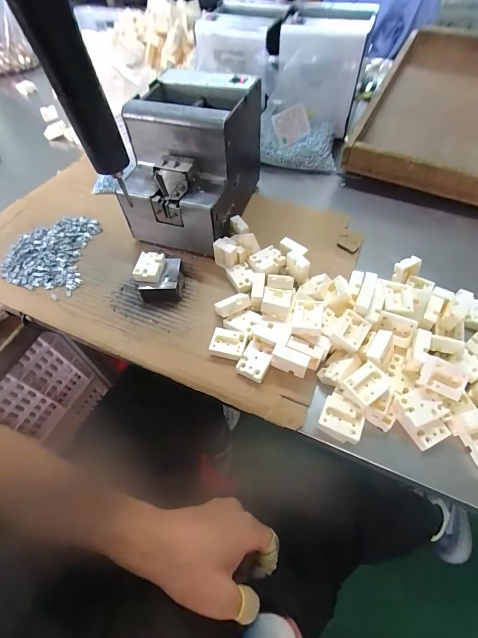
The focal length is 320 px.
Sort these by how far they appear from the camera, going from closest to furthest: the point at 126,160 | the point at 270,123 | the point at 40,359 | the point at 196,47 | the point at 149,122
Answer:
1. the point at 126,160
2. the point at 149,122
3. the point at 270,123
4. the point at 196,47
5. the point at 40,359

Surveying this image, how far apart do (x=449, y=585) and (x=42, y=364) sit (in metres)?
1.100

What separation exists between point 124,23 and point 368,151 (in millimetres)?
629

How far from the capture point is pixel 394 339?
1.037 feet

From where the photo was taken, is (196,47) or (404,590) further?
(404,590)

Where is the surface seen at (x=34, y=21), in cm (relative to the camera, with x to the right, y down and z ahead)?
(-13.4, -19.4, 20.7)

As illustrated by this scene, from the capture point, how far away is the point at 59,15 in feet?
0.677

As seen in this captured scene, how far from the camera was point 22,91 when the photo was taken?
74.5 centimetres

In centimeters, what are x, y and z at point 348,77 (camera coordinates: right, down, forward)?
(15.8, -35.0, 45.9)

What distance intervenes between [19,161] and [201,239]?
99.0 cm

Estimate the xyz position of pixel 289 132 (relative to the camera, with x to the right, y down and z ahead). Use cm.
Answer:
(7.7, -28.6, 48.5)

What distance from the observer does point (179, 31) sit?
57.5cm

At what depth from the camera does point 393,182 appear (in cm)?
46.5

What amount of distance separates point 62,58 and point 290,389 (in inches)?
12.84

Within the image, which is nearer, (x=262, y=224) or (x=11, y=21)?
(x=262, y=224)

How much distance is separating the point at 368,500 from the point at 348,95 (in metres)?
0.925

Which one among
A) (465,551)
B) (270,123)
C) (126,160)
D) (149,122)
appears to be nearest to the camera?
(126,160)

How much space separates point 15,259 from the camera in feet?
1.360

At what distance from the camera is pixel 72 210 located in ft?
1.610

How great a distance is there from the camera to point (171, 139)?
14.05 inches

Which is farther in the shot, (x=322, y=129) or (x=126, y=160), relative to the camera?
(x=322, y=129)

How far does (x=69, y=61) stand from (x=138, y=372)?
2.246 ft

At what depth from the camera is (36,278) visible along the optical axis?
40.1 centimetres
